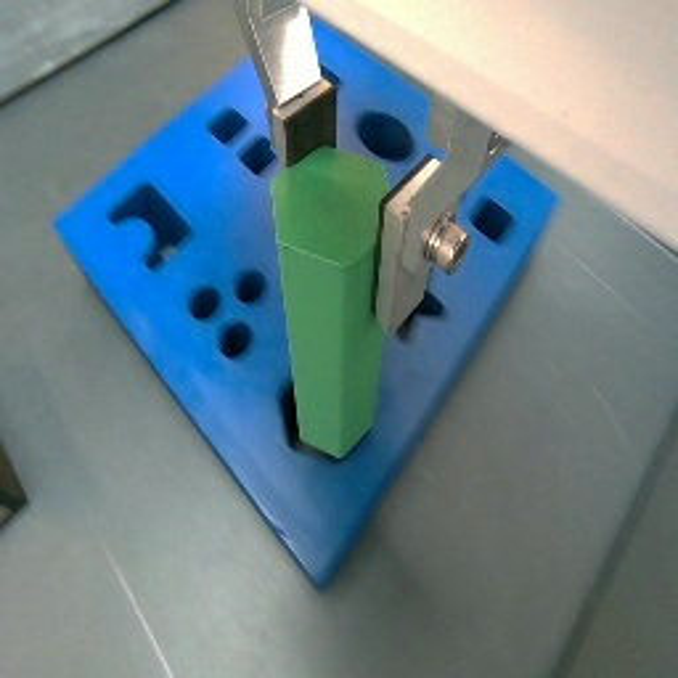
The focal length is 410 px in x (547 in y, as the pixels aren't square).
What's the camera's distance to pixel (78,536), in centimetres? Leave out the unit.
23.4
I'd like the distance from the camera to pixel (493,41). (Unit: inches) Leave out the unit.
2.4
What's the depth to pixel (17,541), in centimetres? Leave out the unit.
23.3
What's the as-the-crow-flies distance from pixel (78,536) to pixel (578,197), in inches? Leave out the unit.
15.5
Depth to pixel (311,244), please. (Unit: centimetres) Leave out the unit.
11.5
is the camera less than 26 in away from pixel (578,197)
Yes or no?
yes
